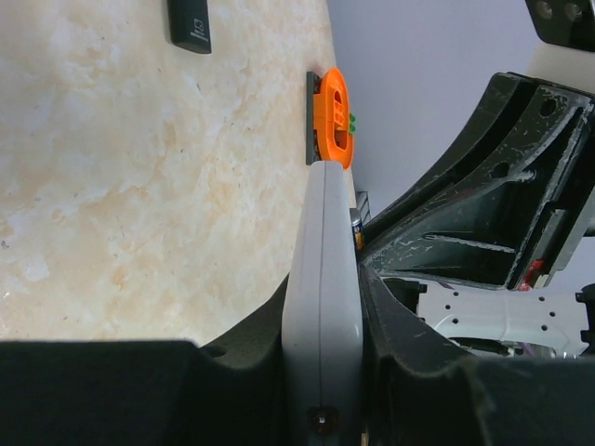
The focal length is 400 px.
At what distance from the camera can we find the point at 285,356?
0.081 meters

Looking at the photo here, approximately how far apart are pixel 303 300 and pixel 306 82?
511 mm

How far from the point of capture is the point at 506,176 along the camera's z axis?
0.560 feet

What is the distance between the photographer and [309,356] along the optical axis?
79 mm

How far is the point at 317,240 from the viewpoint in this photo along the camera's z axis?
0.110 m

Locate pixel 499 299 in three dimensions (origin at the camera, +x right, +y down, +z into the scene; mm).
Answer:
(249, 95, 473)

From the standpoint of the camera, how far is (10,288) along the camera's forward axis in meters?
0.216

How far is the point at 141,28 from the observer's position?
0.289 metres

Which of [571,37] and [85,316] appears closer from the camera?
[571,37]

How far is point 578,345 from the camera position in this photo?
1.383ft

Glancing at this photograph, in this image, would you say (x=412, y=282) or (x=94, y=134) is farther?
(x=412, y=282)

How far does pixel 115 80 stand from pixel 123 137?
0.119 ft

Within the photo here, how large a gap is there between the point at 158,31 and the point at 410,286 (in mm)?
402

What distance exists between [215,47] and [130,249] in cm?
19.7

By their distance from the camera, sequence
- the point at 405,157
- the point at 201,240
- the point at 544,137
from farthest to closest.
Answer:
1. the point at 405,157
2. the point at 201,240
3. the point at 544,137

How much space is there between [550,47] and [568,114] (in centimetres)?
5.5

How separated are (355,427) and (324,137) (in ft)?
1.596

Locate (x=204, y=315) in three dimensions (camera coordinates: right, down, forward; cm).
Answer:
(-8.0, 8.1, 35.8)

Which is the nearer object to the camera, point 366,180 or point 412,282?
point 412,282

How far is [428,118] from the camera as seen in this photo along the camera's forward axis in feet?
2.320

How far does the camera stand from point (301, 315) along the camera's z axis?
0.081 m

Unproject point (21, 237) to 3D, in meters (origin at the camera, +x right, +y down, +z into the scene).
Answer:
(-0.142, 0.007, 0.220)

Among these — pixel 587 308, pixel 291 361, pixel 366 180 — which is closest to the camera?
pixel 291 361
